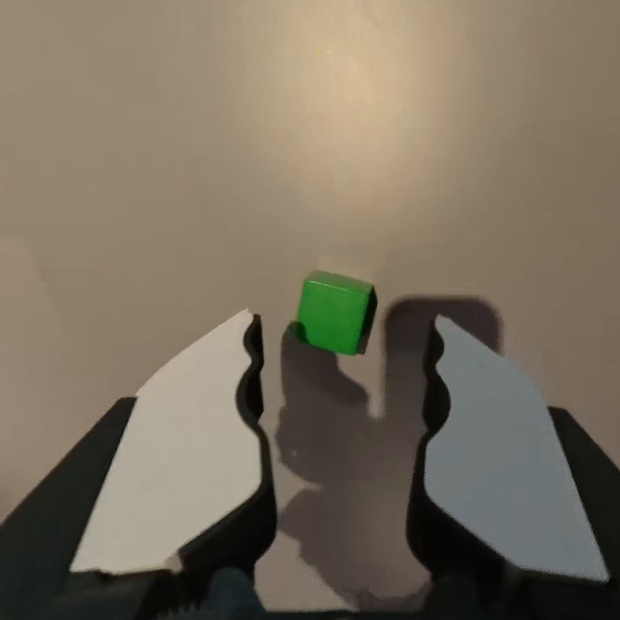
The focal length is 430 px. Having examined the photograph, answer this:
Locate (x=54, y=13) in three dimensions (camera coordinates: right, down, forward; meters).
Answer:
(-0.094, -0.109, 0.185)

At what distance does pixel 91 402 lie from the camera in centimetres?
22.2

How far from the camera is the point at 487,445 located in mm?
77

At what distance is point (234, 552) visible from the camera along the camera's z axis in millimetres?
67

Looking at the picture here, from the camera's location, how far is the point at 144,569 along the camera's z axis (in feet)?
0.195

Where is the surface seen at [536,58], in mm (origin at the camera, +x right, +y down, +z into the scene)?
(80, -87, 155)

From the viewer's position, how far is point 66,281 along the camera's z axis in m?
0.209

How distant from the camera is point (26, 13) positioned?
0.187 m

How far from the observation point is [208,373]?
0.100 m

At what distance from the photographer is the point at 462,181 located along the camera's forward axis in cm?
16.8

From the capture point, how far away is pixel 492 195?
0.166 metres

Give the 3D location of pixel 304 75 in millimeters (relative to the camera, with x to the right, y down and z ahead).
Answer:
(-1, -85, 171)

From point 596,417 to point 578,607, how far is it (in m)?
0.154

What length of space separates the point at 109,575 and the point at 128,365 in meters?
0.165

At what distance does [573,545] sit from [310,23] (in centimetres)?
17.9
